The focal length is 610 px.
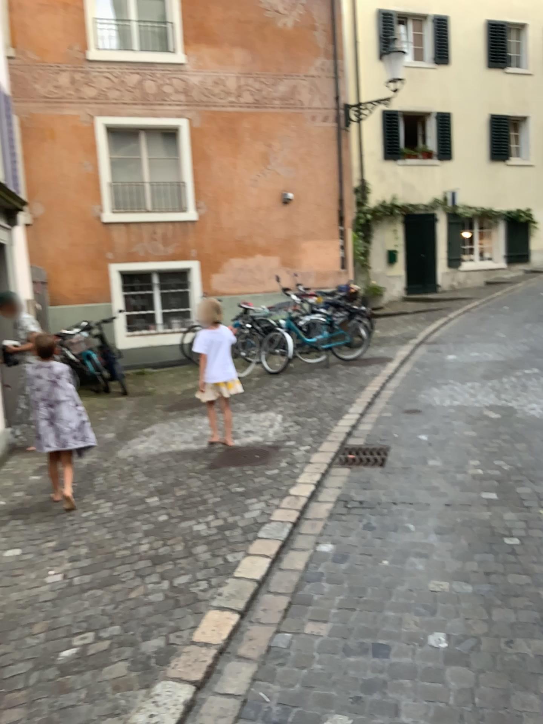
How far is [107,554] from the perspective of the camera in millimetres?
3381

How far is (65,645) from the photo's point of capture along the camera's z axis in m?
2.55

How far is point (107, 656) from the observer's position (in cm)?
242

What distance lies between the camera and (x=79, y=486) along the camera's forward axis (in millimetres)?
4703

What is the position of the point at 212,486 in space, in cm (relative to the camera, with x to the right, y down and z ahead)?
(-42, 89, 427)

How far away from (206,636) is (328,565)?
790 mm

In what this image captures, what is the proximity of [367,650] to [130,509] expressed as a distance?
2142 mm

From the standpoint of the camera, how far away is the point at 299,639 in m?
2.47

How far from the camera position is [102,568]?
3.21 m

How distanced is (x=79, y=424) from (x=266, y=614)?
2.33 m

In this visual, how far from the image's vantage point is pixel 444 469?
420 cm

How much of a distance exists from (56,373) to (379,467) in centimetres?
239

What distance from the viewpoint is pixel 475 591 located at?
2711mm

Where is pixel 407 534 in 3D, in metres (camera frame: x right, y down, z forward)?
(0.73, 0.95, 3.30)

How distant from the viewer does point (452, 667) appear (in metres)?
2.25

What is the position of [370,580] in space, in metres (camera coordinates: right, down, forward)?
(0.46, 1.04, 2.88)
